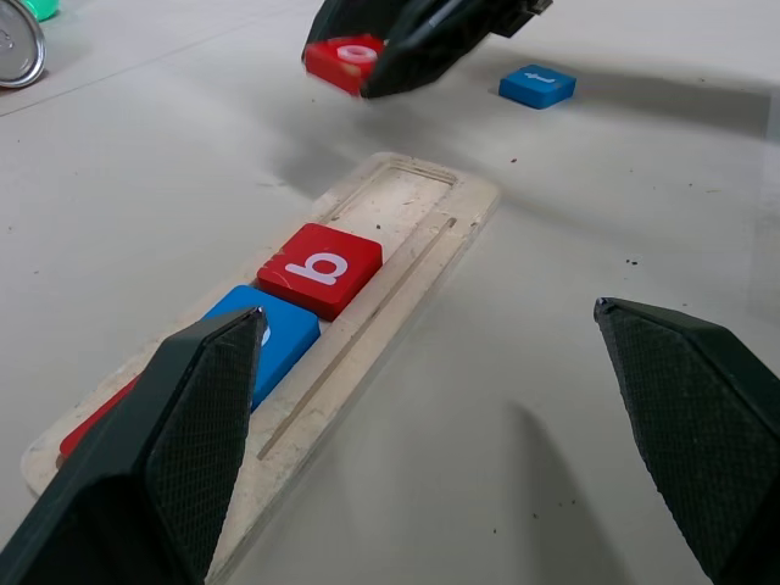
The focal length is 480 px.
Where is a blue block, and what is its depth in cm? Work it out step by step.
Location: (534, 85)
Opposite edges: (507, 76), (568, 97)
Apparent size = sqrt((568 - 507)**2 + (97 - 76)**2) = 65 px
Real size ~ 3.6 cm
Distance = focal length * real size / apparent size = 480 * 3.6 / 65 = 26.6 cm
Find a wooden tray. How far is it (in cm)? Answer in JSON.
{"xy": [429, 210], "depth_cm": 19.3}
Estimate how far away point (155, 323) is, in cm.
15.6
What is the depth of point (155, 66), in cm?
31.6
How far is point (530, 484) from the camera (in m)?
0.115
